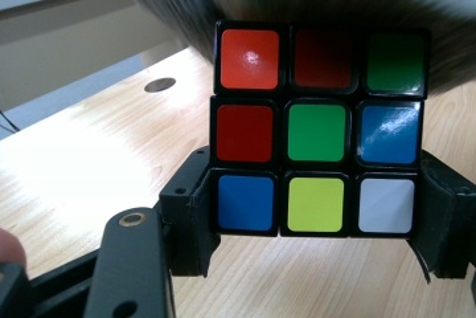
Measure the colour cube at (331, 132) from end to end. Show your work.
Actual size ≈ 6.0 cm
Opposite edges: (210, 126), (420, 137)
Size in pixels = sqrt((420 - 210)^2 + (137 - 126)^2) = 210 px
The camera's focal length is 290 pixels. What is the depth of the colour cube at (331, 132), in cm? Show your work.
Distance from the camera = focal length * actual size / size in pixels = 290 * 6.0 / 210 = 8.3 cm
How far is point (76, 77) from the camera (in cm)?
138.5
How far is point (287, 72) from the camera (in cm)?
8.0
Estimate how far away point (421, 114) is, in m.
0.081
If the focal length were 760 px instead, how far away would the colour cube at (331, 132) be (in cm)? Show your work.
Distance from the camera = focal length * actual size / size in pixels = 760 * 6.0 / 210 = 21.7 cm
